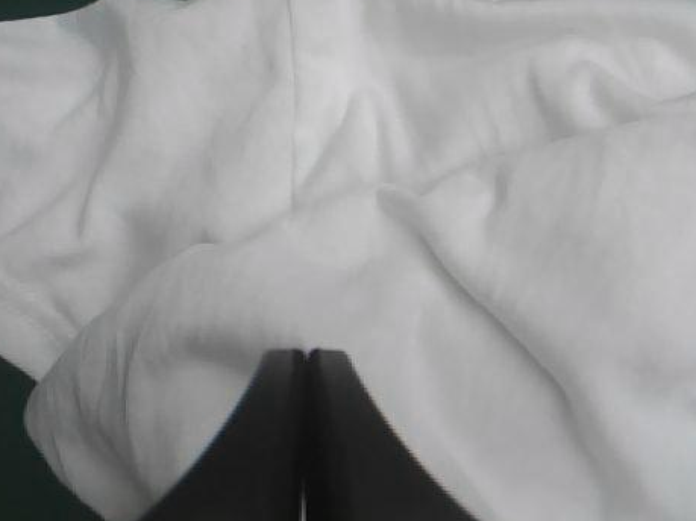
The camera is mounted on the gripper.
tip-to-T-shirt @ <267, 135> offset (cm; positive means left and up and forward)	[1, 2, 9]
